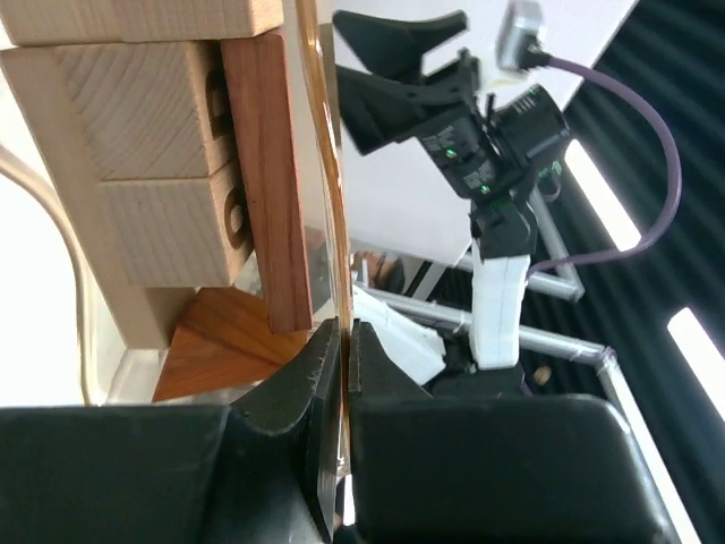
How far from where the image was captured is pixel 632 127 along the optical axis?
9.615 ft

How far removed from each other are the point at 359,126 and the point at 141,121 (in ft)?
0.946

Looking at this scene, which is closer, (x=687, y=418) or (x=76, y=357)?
(x=76, y=357)

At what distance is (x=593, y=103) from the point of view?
3356 mm

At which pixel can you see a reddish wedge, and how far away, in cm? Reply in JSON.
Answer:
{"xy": [220, 346], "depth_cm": 15.0}

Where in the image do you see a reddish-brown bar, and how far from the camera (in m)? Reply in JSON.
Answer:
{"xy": [269, 170], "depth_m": 0.118}

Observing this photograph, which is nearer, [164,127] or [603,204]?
[164,127]

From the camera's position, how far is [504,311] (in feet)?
1.785

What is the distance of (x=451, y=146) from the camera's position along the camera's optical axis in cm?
41.6

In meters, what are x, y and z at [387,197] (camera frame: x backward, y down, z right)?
(-1.140, -0.192, 0.054)

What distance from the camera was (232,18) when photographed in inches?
3.67

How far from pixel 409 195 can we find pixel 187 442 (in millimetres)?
1121

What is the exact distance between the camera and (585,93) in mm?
3484

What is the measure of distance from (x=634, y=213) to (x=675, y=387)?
3.536 feet

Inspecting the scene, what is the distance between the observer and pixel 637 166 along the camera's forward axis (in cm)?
283.4

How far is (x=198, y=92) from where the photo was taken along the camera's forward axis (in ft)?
0.331

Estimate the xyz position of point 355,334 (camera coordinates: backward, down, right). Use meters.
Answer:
(-0.123, 0.017, -0.003)

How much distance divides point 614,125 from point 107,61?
362.9 centimetres
